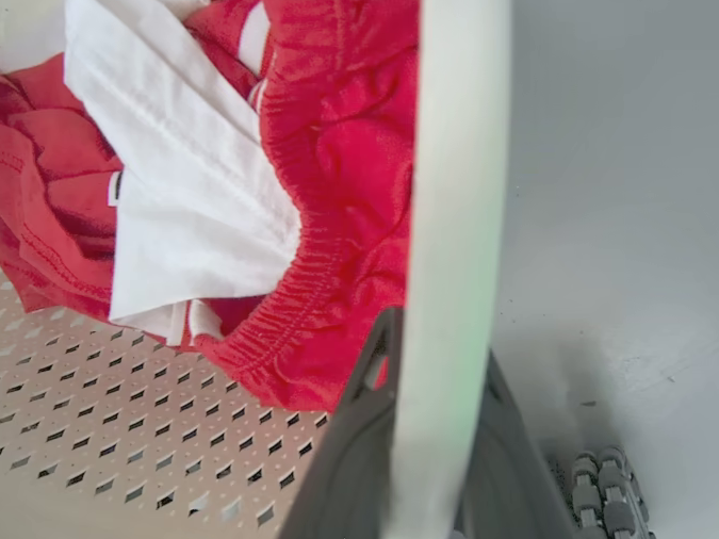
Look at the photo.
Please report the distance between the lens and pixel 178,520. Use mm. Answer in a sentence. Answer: From the lens, pixel 178,520 is about 187 mm away.
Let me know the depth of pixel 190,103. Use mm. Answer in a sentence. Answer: Measured from the camera, pixel 190,103 is 197 mm away.
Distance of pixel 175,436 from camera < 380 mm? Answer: yep
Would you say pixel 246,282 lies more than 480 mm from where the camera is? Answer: nope
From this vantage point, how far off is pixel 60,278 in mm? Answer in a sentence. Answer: From the lens, pixel 60,278 is about 241 mm away.
